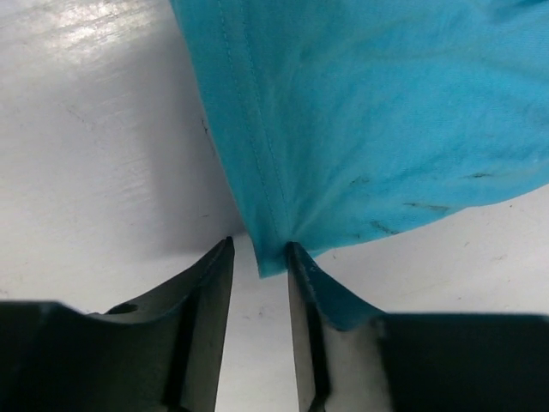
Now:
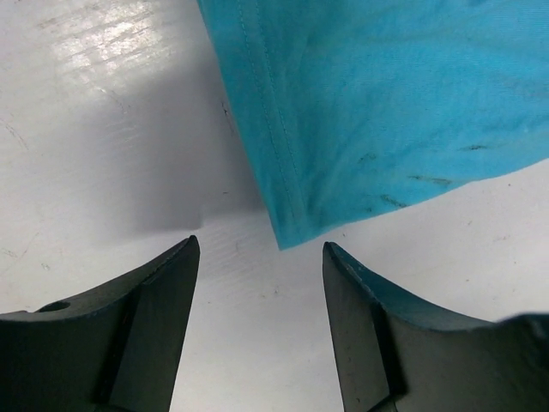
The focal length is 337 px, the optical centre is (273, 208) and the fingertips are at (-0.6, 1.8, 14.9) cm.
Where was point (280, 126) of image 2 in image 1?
[266, 150]
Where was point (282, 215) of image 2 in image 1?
[267, 245]
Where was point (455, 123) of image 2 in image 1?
[458, 148]
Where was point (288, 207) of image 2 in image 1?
[274, 237]
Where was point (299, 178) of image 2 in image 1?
[287, 206]
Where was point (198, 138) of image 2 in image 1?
[174, 159]
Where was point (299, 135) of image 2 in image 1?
[288, 159]
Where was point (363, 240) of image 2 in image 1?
[352, 262]
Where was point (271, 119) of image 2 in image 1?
[257, 143]
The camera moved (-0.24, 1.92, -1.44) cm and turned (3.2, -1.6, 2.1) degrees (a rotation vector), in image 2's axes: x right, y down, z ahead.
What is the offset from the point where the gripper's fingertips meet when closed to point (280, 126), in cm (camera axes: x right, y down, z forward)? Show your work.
Match in image 1: (266, 150)
Lens distortion: small
Corrected for the turn = (266, 150) rotated by (-3.2, 1.6, -2.1) degrees = (274, 169)
Disparity in y = 169 - 126 = 43 px
Pixels from centre = 169 - 208 = -39 px
Depth = (focal length * move down - pixels from centre * move ahead) / disparity = (337 * 1.92 - (-39) * (-1.44)) / 43 = (647.04 - 56.16) / 43 = 590.88 / 43 = 13.7 cm
Right of the camera = (x - centre x) * depth / focal length = (280 - 273) * 13.7 / 337 = 0.3 cm
Down from the camera = (y - centre y) * depth / focal length = (126 - 208) * 13.7 / 337 = -3.3 cm
Offset = (right, down, depth) - fingertips = (0.3, -3.3, 13.7) - (-0.6, 1.8, 14.9) = (0.9, -5.1, -1.2) cm
Between the fingers? no
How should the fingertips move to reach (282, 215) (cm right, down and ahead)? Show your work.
Match in image 1: (267, 245)
Lens distortion: small
Corrected for the turn = (267, 245) rotated by (-3.2, 1.6, -2.1) degrees = (278, 264)
Disparity in y = 264 - 215 = 49 px
Pixels from centre = 264 - 208 = 56 px
Depth = (focal length * move down - pixels from centre * move ahead) / disparity = (337 * 1.92 - 56 * (-1.44)) / 49 = (647.04 - (-80.64)) / 49 = 727.68 / 49 = 14.9 cm
Right of the camera = (x - centre x) * depth / focal length = (282 - 273) * 14.9 / 337 = 0.4 cm
Down from the camera = (y - centre y) * depth / focal length = (215 - 208) * 14.9 / 337 = 0.3 cm
Offset = (right, down, depth) - fingertips = (0.4, 0.3, 14.9) - (-0.6, 1.8, 14.9) = (1.0, -1.5, 0.0) cm
Between the fingers? maybe
